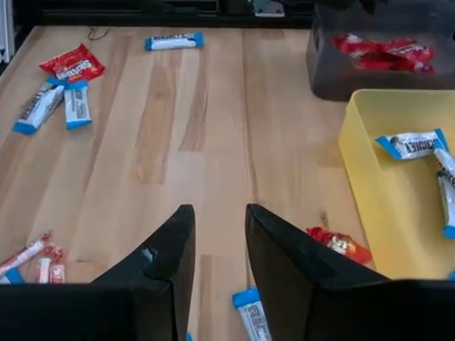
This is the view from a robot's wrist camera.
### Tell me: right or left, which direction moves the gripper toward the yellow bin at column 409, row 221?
right

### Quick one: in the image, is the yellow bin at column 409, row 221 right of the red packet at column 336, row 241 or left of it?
right

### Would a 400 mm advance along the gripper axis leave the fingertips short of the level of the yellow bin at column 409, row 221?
nope

